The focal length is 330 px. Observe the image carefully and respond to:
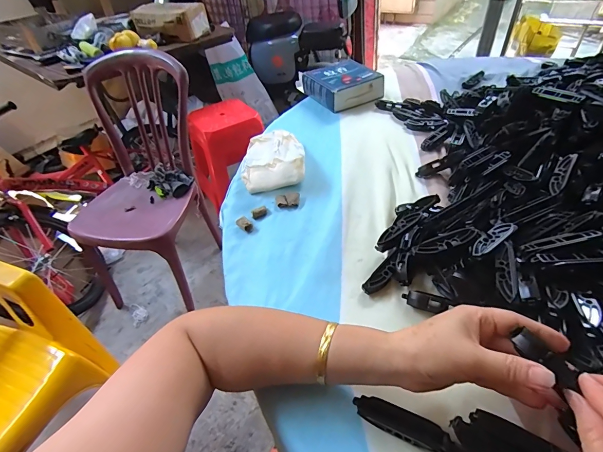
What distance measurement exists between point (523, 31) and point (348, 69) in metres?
2.060

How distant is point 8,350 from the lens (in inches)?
35.68

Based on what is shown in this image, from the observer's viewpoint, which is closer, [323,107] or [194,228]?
[323,107]

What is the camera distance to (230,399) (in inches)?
44.35

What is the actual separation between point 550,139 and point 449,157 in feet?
0.443

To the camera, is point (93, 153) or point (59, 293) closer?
point (59, 293)

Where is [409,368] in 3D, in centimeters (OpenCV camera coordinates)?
(8.3, 10.9, 25.6)

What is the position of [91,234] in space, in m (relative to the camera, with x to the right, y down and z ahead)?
(-0.767, 0.031, 1.222)

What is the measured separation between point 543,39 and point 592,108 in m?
2.183

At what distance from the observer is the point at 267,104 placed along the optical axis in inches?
94.04

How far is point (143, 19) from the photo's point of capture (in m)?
1.642

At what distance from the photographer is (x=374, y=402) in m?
0.300

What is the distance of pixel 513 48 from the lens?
7.196 ft

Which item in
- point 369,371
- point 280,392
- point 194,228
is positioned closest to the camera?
point 369,371

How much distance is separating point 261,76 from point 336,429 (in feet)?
8.603

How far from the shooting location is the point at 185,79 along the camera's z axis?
113.9 cm

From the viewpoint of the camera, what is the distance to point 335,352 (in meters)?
0.282

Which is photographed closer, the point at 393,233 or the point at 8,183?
the point at 393,233

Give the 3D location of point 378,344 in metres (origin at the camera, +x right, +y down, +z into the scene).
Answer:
(0.064, 0.098, 0.275)

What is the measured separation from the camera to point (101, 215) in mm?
1257

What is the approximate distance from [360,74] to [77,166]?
1.644 m

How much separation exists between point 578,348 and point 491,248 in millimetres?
114

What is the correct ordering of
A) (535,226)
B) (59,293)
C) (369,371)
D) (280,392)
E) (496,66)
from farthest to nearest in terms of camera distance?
(59,293), (496,66), (535,226), (280,392), (369,371)
